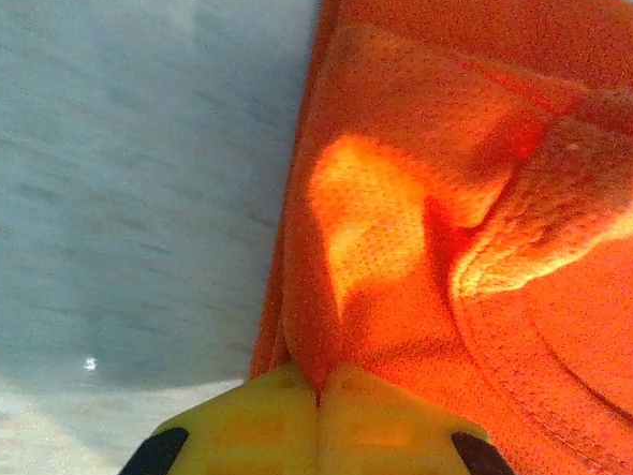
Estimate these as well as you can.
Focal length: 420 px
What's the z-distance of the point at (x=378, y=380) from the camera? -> 0.082 m.
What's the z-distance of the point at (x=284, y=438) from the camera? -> 0.062 m.
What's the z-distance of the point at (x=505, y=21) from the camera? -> 0.090 m.
